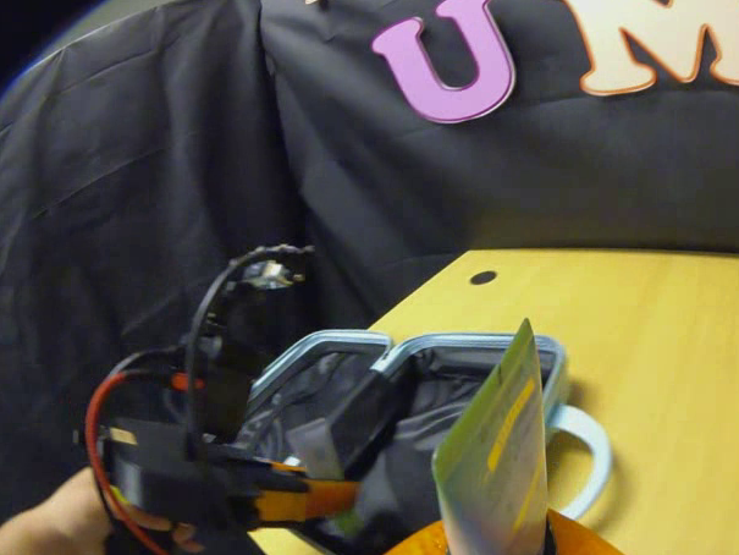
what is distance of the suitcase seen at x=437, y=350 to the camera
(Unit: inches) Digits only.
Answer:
19.3
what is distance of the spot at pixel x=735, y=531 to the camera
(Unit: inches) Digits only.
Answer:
5.2
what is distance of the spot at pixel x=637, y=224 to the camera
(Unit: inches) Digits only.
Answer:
22.2
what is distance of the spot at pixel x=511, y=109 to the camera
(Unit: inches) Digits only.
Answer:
24.4
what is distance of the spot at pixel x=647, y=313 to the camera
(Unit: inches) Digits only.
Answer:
17.3
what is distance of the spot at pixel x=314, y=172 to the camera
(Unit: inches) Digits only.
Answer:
39.9
